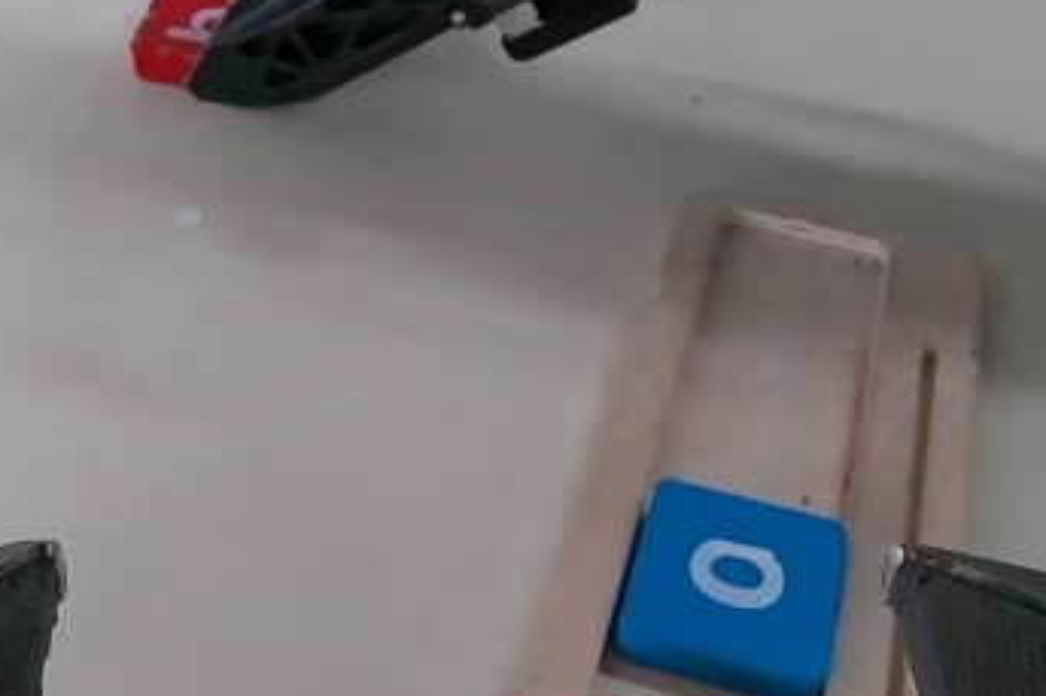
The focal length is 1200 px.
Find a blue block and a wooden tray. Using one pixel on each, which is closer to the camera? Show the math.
Blue block: pixel (737, 578), depth ≈ 18.5 cm
Wooden tray: pixel (798, 372), depth ≈ 21.5 cm
Depths: 18.5 < 21.5
Closer to the camera: blue block
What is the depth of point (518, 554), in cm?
19.1
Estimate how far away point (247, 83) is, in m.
0.26
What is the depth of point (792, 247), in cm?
23.6
